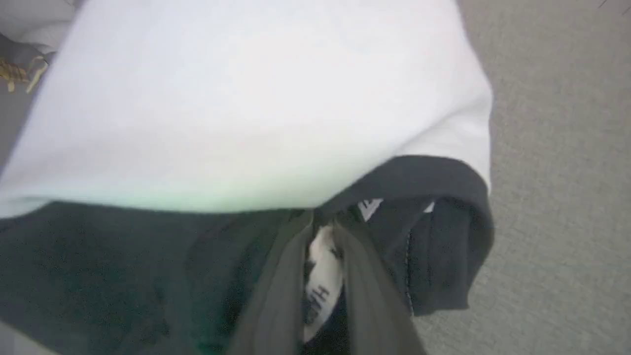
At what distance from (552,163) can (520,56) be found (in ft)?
0.22

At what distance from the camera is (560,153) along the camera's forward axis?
0.12 metres

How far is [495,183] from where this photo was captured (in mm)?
117

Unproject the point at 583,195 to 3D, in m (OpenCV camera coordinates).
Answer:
(0.130, 0.013, 0.110)

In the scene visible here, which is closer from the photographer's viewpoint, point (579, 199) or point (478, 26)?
point (579, 199)

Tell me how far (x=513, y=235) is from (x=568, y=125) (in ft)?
0.22

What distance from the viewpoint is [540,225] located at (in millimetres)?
110

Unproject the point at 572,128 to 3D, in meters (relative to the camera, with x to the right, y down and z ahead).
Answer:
(0.135, -0.021, 0.120)

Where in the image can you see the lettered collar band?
[318, 296]

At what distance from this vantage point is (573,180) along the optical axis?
0.11 metres

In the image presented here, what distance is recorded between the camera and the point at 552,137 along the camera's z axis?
0.395 feet

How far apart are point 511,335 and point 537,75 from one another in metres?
0.14

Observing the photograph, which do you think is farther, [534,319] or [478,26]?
[478,26]

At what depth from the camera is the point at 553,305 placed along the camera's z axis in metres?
0.10

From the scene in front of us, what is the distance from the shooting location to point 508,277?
0.11 metres

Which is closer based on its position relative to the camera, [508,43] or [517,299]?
[517,299]

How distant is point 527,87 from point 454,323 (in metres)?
0.13

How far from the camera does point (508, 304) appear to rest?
0.10 meters
